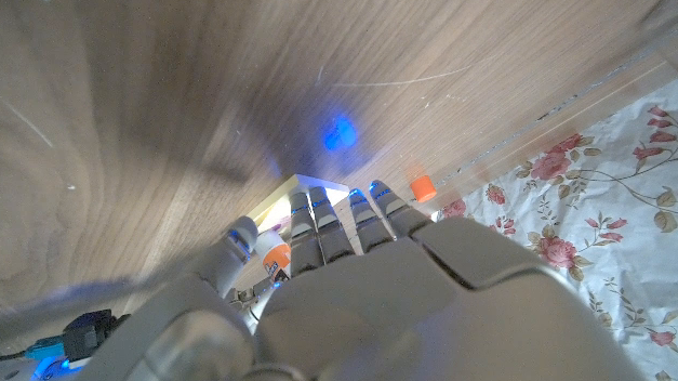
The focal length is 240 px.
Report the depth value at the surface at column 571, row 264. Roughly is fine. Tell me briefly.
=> Somewhere near 45 centimeters.
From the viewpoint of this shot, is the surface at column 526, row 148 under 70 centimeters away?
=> yes
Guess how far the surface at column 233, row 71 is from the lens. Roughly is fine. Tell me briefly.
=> Maybe 10 centimeters.
